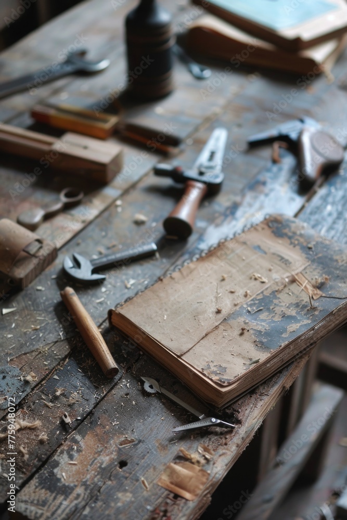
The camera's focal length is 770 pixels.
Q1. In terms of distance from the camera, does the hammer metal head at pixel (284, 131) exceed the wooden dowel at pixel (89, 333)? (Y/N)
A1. Y

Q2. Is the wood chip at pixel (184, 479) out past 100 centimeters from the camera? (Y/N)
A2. N

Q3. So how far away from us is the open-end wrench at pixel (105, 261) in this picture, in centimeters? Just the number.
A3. 90.2

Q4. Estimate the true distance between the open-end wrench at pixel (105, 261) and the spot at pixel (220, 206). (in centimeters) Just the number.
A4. 18.1

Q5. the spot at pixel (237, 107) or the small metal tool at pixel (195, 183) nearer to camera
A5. small metal tool at pixel (195, 183)

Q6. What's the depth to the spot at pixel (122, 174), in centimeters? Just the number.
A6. 104.4

